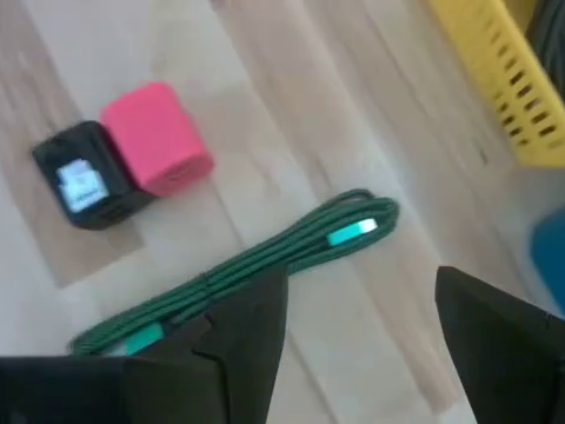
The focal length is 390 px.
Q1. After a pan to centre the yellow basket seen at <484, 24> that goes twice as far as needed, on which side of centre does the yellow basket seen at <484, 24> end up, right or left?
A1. Left

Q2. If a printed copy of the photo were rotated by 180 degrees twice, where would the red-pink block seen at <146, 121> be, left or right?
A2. Left

